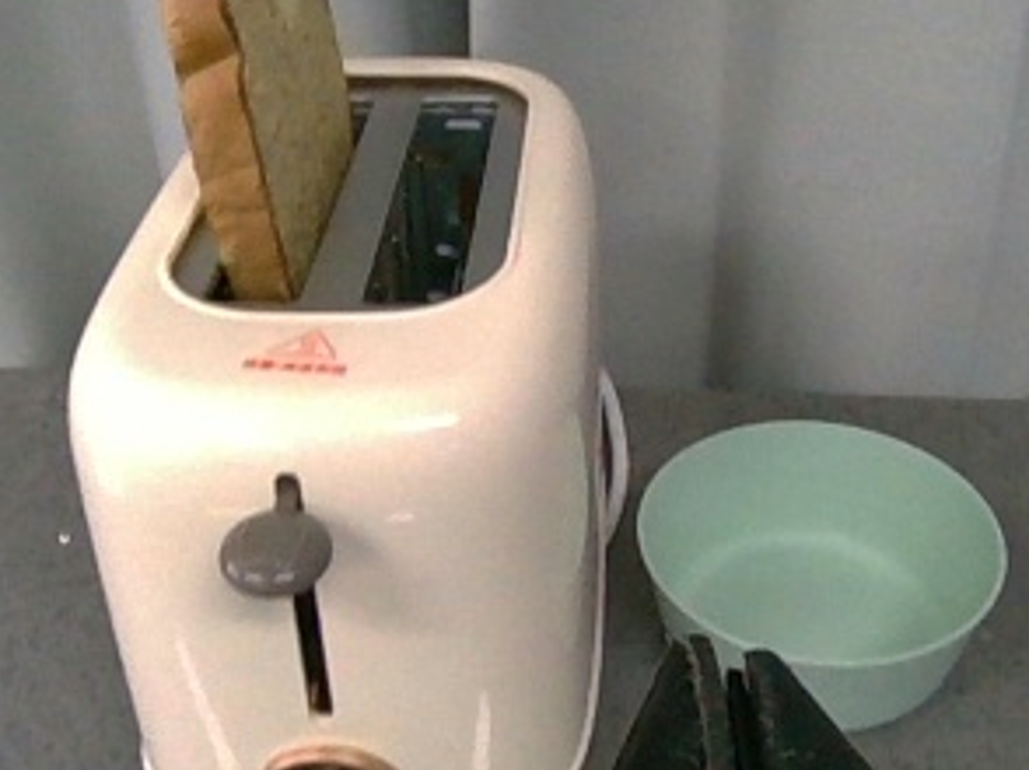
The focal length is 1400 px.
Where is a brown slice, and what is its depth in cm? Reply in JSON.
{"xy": [250, 29], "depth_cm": 35.7}
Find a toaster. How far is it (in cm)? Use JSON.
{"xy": [358, 488], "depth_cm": 31.3}
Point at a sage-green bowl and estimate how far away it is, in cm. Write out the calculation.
Location: (834, 547)
Opposite edges: (660, 470), (966, 633)
Apparent size = √((966 - 660)² + (633 - 470)²) = 347 px
Actual size ≈ 11.7 cm
Distance = focal length · actual size / apparent size = 1400 · 11.7 / 347 = 47.2 cm
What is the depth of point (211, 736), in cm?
36.4
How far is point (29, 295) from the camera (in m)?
0.61
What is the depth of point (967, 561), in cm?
46.8
